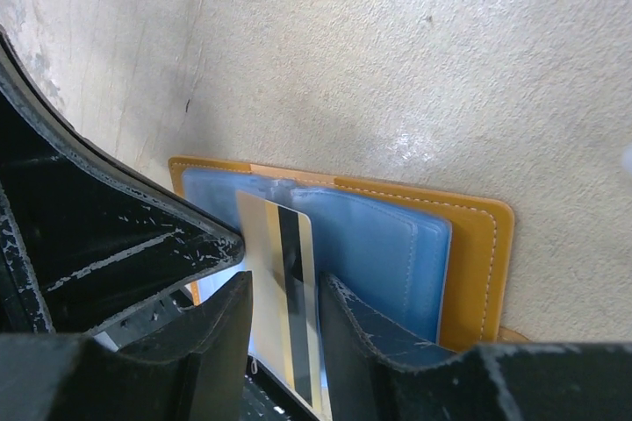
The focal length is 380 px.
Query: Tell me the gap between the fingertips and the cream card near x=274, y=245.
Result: roughly 2 centimetres
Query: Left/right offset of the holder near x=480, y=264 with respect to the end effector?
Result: right 6 centimetres
